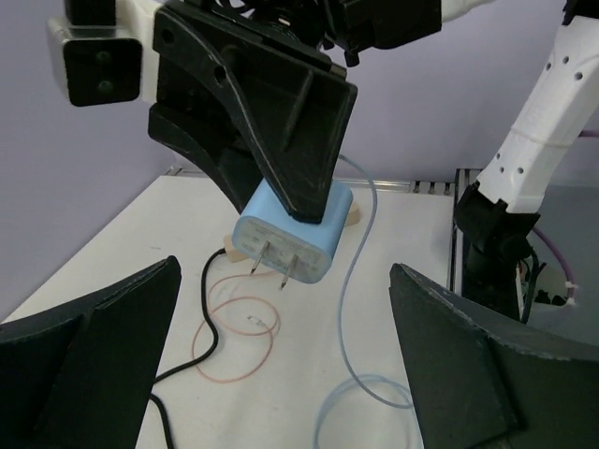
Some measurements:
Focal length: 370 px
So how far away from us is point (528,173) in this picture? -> 389mm
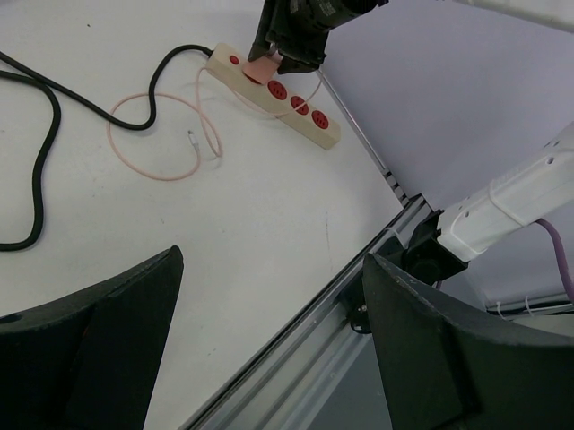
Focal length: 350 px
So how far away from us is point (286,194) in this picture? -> 519mm
